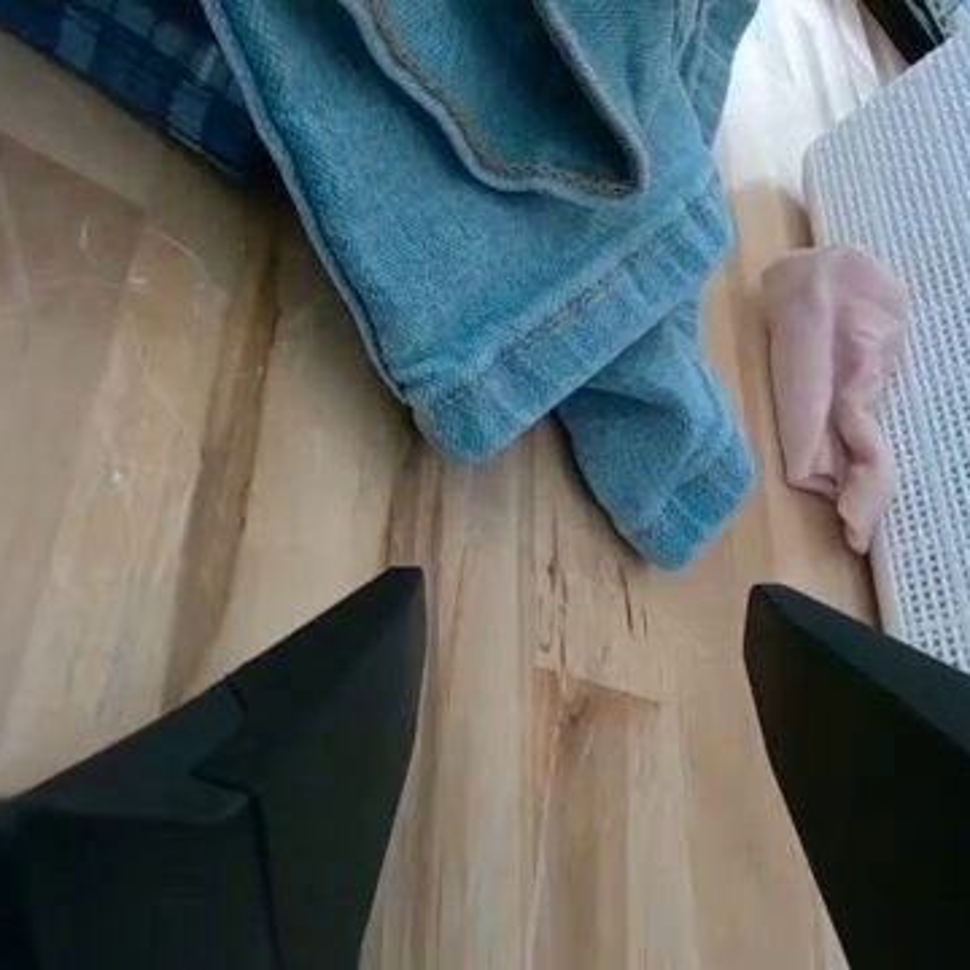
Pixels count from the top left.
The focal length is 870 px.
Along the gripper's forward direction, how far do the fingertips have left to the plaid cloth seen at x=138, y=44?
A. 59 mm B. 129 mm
A. 59 mm
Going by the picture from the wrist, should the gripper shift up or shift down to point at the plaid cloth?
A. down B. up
B. up
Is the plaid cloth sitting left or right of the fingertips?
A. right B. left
B. left
